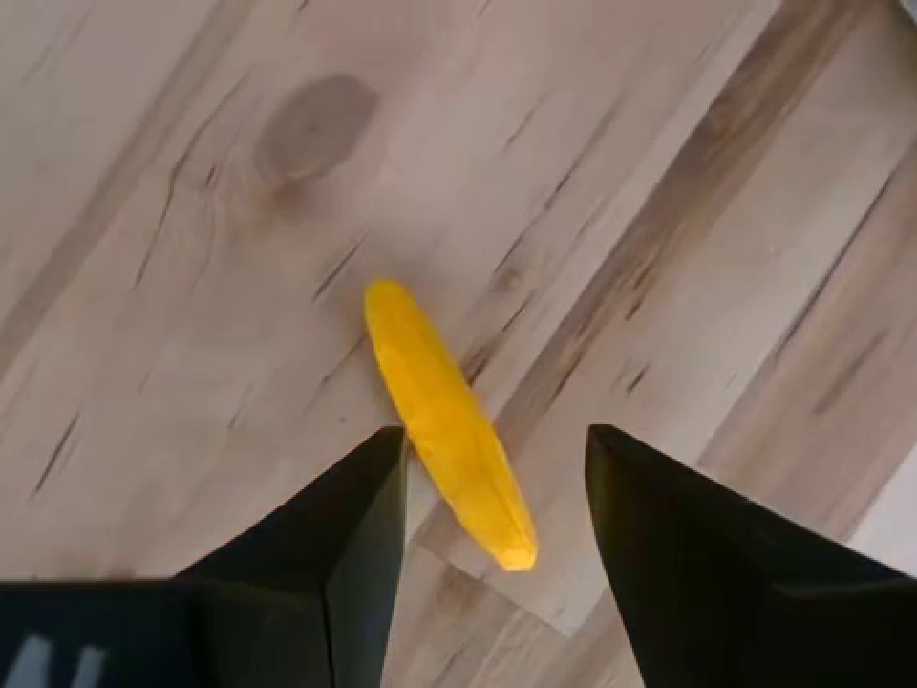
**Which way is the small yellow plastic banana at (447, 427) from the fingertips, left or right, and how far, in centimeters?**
For the small yellow plastic banana at (447, 427): 1.0 centimeters left.

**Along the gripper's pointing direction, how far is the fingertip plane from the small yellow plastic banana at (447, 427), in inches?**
The small yellow plastic banana at (447, 427): 0.6 inches.

